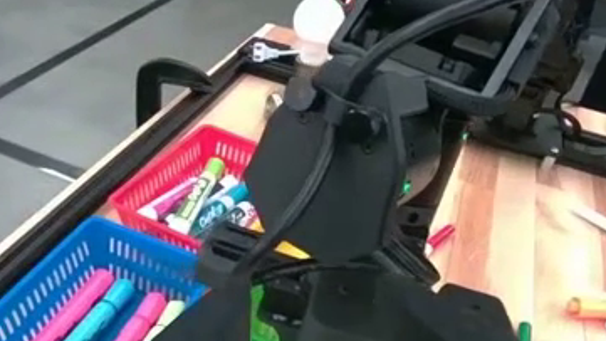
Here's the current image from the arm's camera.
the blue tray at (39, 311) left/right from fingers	left by 177 mm
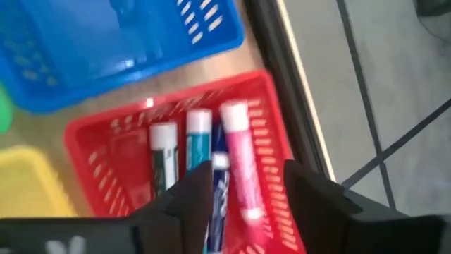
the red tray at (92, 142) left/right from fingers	left by 82 mm
